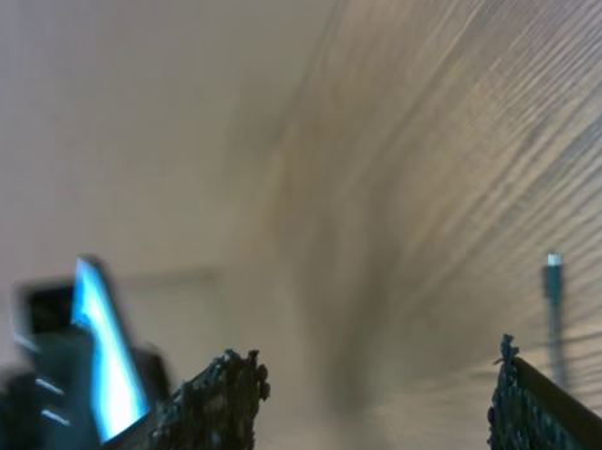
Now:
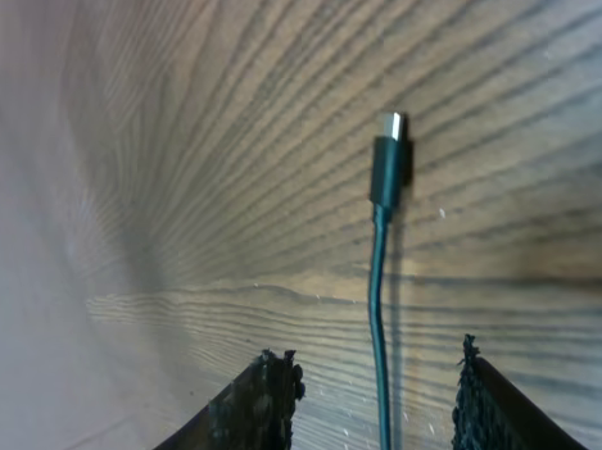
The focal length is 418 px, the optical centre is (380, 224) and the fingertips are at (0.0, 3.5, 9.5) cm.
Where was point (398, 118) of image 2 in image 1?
[555, 256]
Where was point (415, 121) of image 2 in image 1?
[564, 255]
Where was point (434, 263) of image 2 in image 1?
[584, 326]
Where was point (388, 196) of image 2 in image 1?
[555, 293]
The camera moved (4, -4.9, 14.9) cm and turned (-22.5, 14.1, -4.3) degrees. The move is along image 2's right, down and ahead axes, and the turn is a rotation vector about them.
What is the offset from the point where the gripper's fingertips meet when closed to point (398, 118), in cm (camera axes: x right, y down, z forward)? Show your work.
Match in image 1: (555, 256)
Lens distortion: small
Corrected for the turn = (555, 256) rotated by (22.5, -14.1, 4.3) degrees = (450, 99)
Disparity in x = 450 - 398 = 52 px
Pixels from centre = 450 - 380 = 70 px
Depth = (focal length * move right - pixels from centre * move ahead) / disparity = (418 * 4 - 70 * 14.9) / 52 = (1672 - 1043) / 52 = 629 / 52 = 12.1 cm
Right of the camera = (x - centre x) * depth / focal length = (398 - 380) * 12.1 / 418 = 0.5 cm
Down from the camera = (y - centre y) * depth / focal length = (118 - 224) * 12.1 / 418 = -3.1 cm
From the fingertips = (right, down, depth) - fingertips = (0.5, -3.1, 12.1) - (0.0, 3.5, 9.5) = (0.5, -6.6, 2.6) cm
If I closed now, would that point be between the fingertips? no
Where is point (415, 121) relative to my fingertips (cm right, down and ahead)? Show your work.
Match in image 1: (564, 255)
Lens distortion: too large to triangulate
Estimated depth ~ 12.0 cm
Right of the camera = (x - centre x) * depth / focal length = (415 - 380) * 12.0 / 418 = 1.0 cm
Down from the camera = (y - centre y) * depth / focal length = (121 - 224) * 12.0 / 418 = -3.0 cm
From the fingertips = (right, down, depth) - fingertips = (1.0, -3.0, 12.0) - (0.0, 3.5, 9.5) = (1.0, -6.5, 2.5) cm
If I closed now, would that point be between the fingertips? no
